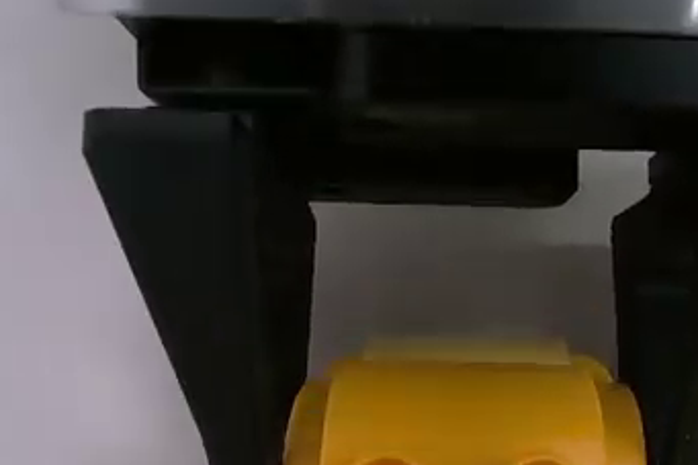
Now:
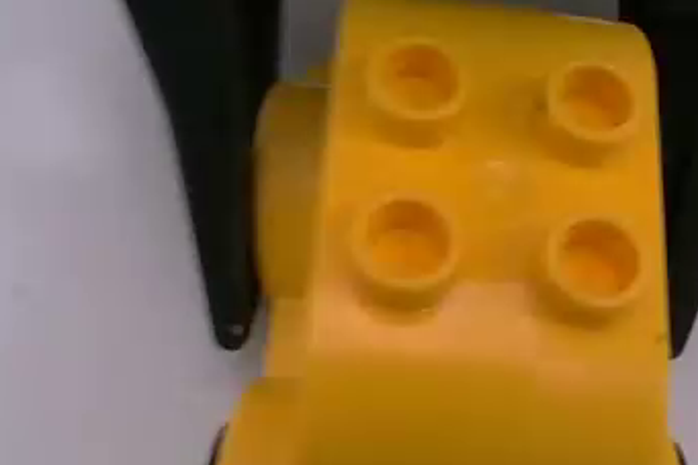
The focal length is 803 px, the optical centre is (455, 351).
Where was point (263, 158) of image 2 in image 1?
moved
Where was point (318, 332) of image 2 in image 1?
moved
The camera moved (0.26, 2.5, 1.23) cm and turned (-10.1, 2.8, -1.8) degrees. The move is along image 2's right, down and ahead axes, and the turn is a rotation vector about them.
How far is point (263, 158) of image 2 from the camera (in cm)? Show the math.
Match in image 1: it moved, so can't triangulate
Estimated depth ≈ 9.9 cm
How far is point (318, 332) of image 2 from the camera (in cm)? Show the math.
Match in image 1: it moved, so can't triangulate
Estimated depth ≈ 6.9 cm
